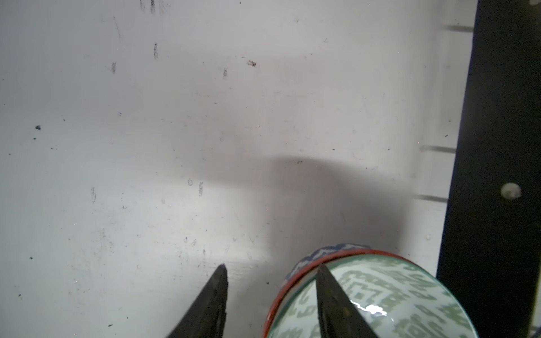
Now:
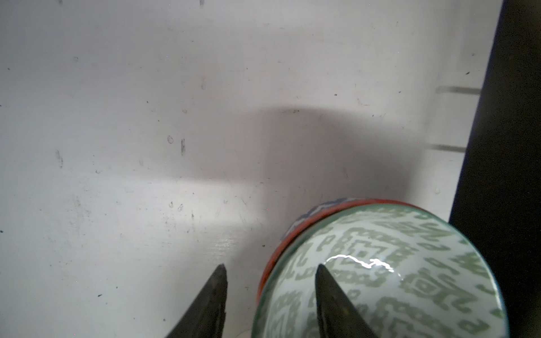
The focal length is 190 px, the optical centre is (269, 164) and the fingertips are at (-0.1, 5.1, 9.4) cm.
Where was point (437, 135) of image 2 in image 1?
[424, 186]
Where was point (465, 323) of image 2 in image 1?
out of view
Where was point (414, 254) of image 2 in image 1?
[406, 300]
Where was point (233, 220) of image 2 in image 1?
[241, 257]
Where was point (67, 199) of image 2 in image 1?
[94, 231]
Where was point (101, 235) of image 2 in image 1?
[119, 265]
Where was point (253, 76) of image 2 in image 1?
[264, 132]
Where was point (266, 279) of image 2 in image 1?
[273, 316]
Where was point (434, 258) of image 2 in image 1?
[424, 305]
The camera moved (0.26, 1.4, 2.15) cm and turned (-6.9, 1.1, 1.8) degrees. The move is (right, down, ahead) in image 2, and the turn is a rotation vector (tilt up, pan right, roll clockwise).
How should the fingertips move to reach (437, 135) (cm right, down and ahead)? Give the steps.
In image 1: (424, 186)
Lens distortion: small, but non-square pixels can throw off triangulation
Depth by eye ~ 13.7 cm
Right of the camera = (x - centre x) * depth / focal length = (437 - 269) * 13.7 / 190 = 12.1 cm
Down from the camera = (y - centre y) * depth / focal length = (135 - 164) * 13.7 / 190 = -2.1 cm
Offset = (right, down, depth) - fingertips = (12.1, -2.1, 13.7) - (-0.1, 5.1, 9.4) = (12.2, -7.2, 4.3) cm
Would closing now pinch that exact spot? no
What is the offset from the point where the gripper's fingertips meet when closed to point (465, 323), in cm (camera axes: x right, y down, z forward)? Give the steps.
In image 1: out of view, so can't triangulate
Depth by eye ~ 10.2 cm
Right of the camera ~ 10.5 cm
Down from the camera ~ 8.0 cm
Offset = (right, down, depth) - fingertips = (10.5, 8.0, 10.2) - (-0.1, 5.1, 9.4) = (10.6, 2.9, 0.8) cm
Would closing now pinch that exact spot? no
